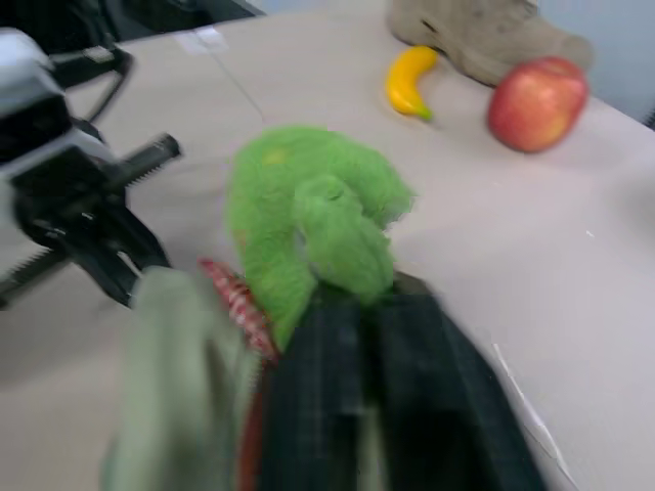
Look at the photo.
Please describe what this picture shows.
The picture shows a pale tabletop with a fuzzy plush item near a dark gripper in the foreground, some fruit and a shoe towards the back, and part of a robotic device on the left.
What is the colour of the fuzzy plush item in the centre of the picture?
The fuzzy plush item is green.
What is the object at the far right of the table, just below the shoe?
It is an apple.
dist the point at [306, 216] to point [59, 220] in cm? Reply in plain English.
My estimate is 16.2 cm.
